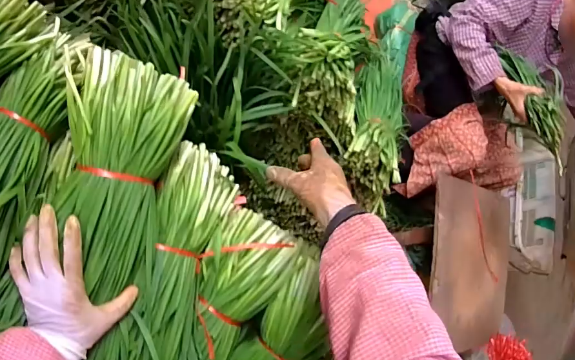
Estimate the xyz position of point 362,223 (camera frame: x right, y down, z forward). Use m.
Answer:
(0.076, 0.043, 0.391)

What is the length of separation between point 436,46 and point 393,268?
3.409 ft

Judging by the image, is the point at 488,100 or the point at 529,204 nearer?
the point at 488,100

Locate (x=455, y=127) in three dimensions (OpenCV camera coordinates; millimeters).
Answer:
(472, -128, 1023)

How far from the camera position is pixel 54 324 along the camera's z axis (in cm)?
33.6

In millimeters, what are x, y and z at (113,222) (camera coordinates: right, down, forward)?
(-171, 46, 368)

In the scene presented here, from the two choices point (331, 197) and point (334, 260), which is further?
point (331, 197)

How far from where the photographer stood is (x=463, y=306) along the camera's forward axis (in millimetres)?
932

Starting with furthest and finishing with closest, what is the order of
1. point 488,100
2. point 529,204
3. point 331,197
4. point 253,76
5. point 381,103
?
point 529,204 → point 488,100 → point 381,103 → point 253,76 → point 331,197

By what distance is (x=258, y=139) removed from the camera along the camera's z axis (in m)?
0.795

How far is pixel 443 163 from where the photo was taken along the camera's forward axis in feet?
3.457

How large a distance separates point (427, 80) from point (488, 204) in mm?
420

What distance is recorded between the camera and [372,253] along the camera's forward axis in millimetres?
367

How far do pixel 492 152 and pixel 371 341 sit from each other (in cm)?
105.1

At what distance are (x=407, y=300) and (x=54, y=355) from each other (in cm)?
32.9

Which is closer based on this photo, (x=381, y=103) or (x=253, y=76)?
(x=253, y=76)

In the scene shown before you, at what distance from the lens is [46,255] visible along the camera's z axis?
1.097ft

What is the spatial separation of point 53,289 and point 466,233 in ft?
3.072

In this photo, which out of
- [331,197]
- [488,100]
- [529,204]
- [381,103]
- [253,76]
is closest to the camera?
[331,197]

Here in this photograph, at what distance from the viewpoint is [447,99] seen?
3.611ft

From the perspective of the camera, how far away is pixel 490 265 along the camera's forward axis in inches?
40.62

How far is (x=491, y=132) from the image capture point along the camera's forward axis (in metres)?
1.175

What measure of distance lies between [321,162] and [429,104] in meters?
0.855
